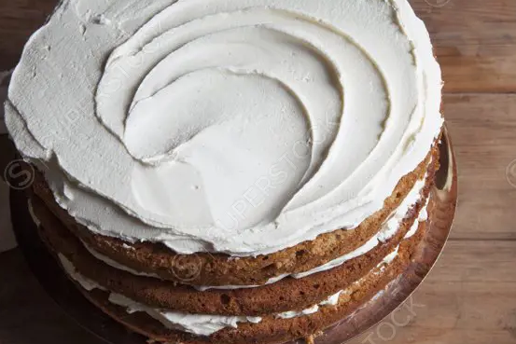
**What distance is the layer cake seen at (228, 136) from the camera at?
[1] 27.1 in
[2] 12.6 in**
[1] 27.1 in

